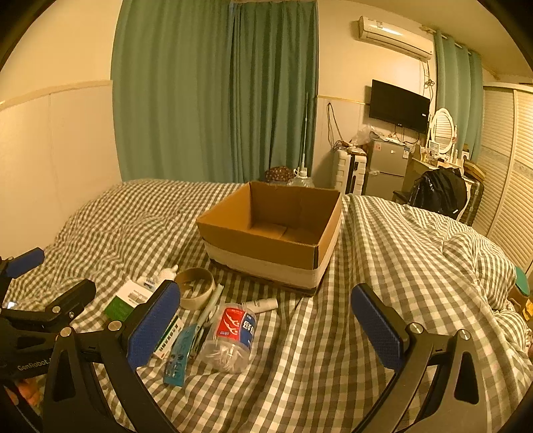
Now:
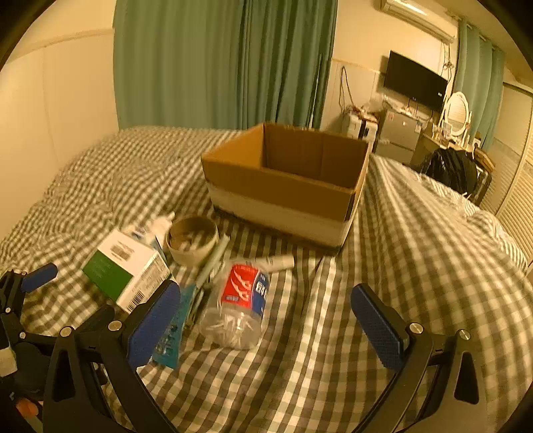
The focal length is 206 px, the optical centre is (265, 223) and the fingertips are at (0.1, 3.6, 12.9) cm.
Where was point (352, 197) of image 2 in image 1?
[315, 250]
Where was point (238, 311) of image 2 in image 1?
[230, 343]
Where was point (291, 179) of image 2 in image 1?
[268, 238]
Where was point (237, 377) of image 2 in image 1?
[230, 393]
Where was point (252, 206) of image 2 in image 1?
[240, 259]
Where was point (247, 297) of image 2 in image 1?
[236, 332]
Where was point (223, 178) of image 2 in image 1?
[214, 237]
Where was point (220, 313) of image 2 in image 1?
[216, 344]
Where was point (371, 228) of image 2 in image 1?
[346, 268]
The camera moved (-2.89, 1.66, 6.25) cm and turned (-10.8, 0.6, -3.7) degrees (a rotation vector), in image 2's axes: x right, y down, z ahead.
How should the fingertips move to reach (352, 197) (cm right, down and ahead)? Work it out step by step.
In image 1: (315, 250)
Lens distortion: too large to triangulate
Depth by eye ≈ 20.3 cm
Right of the camera ≈ 9.1 cm
Down from the camera ≈ -2.8 cm
Offset = (right, down, depth) − fingertips = (9.1, -2.8, 20.3) − (0.1, 3.6, 12.9) = (9.0, -6.4, 7.4) cm
Between the fingers? no
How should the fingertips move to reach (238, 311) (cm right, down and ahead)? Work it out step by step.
In image 1: (230, 343)
Lens distortion: too large to triangulate
Depth by eye ≈ 17.8 cm
Right of the camera ≈ -2.5 cm
Down from the camera ≈ 8.1 cm
Offset = (right, down, depth) − fingertips = (-2.5, 8.1, 17.8) − (0.1, 3.6, 12.9) = (-2.6, 4.5, 4.9) cm
Between the fingers? no
